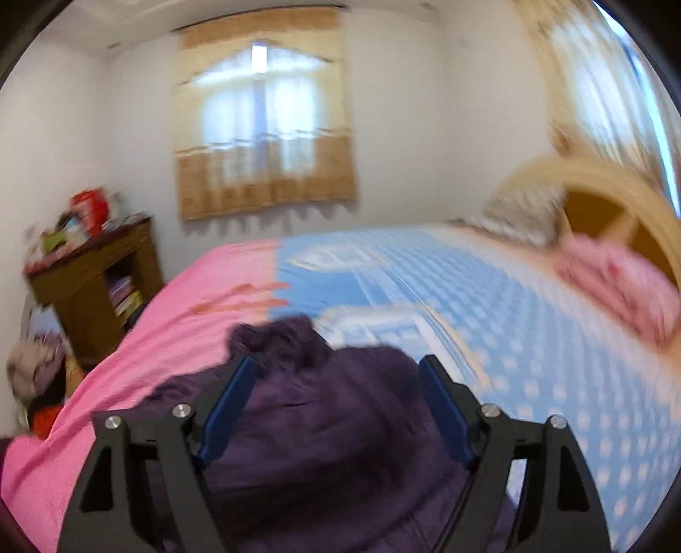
1. Tell me which of the point at <202, 149> and the point at <523, 194> sits nearer to the lens.
The point at <523, 194>, I think.
2. From where this photo was taken, how far away is the point at <522, 126>? Report lengths in inches.
Roughly 40.7 inches.
3. Tell me the distance from the viewpoint to the point at <276, 314>. Report lengths in inches.
Roughly 23.9 inches.
